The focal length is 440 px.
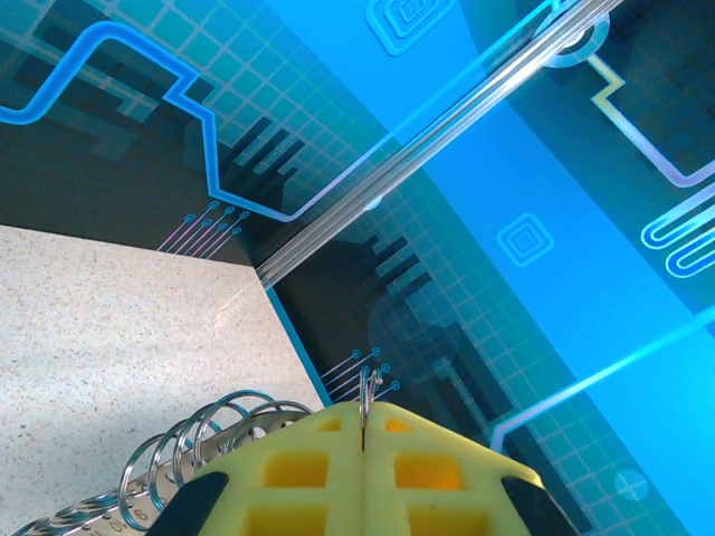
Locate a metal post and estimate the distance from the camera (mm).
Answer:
(447, 134), 808 mm

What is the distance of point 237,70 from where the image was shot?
0.514 meters

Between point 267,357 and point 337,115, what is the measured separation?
0.432m

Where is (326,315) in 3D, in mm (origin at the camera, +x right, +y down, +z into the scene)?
(-64, 100, 907)

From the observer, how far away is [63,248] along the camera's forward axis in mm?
568

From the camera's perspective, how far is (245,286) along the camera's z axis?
34.18 inches

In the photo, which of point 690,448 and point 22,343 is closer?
point 22,343

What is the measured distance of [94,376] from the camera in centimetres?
49.5

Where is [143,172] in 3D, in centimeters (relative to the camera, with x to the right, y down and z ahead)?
(-28.1, -12.5, 56.9)

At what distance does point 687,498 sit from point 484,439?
0.286 m

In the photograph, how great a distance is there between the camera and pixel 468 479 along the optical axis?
0.210 ft

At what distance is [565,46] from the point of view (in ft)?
2.431

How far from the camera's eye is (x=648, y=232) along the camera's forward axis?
0.666 metres

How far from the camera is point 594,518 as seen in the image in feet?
2.167

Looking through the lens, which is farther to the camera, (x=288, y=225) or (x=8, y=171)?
(x=288, y=225)

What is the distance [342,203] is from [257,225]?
0.587 feet

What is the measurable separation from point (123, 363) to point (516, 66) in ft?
2.529

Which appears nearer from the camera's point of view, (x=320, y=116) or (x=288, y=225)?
(x=320, y=116)
